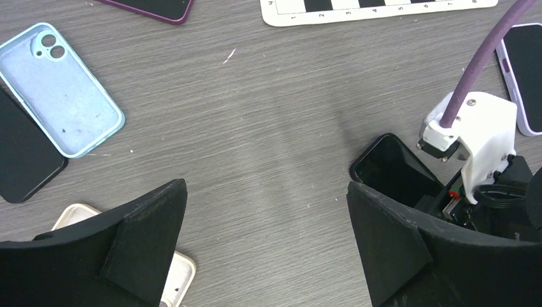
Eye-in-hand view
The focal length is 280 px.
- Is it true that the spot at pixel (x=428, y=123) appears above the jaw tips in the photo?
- Yep.
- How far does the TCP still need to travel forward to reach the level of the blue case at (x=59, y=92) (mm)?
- ~168 millimetres.
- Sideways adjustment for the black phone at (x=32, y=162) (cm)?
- Left by 25.0 centimetres.
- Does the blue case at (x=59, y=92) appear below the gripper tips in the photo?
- Nope.
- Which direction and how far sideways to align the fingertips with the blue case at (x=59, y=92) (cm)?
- Left by 23.3 centimetres.
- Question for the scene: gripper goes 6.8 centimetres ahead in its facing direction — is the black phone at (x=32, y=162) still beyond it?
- Yep.
